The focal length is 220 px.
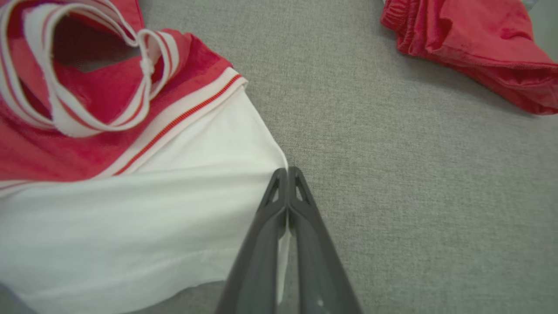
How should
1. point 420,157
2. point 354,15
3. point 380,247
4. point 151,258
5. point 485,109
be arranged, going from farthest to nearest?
point 354,15 → point 485,109 → point 420,157 → point 380,247 → point 151,258

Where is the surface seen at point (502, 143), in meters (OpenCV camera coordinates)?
(0.166, -0.010, 0.151)

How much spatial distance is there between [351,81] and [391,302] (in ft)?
0.453

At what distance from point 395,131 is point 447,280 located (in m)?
0.091

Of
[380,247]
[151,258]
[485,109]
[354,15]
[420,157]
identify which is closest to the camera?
[151,258]

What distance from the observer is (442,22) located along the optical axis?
133mm

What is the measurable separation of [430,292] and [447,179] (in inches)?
2.68

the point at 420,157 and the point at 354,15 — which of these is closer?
the point at 420,157

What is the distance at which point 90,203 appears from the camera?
0.097m

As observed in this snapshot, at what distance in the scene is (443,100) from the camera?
0.158 meters

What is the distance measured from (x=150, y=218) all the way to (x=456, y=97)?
0.220 metres

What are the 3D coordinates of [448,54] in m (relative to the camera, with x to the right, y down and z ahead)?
(0.112, -0.067, 0.136)

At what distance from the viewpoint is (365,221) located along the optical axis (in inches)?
4.69

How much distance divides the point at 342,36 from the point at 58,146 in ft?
0.675

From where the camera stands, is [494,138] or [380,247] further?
[494,138]

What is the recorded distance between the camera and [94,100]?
0.383ft

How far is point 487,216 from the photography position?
0.421 ft

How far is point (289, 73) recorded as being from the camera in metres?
0.152

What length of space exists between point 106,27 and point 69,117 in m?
0.082

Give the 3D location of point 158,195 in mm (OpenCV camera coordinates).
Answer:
(-58, 19, 104)

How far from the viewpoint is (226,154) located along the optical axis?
0.113 m

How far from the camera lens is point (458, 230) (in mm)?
123

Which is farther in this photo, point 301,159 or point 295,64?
point 295,64
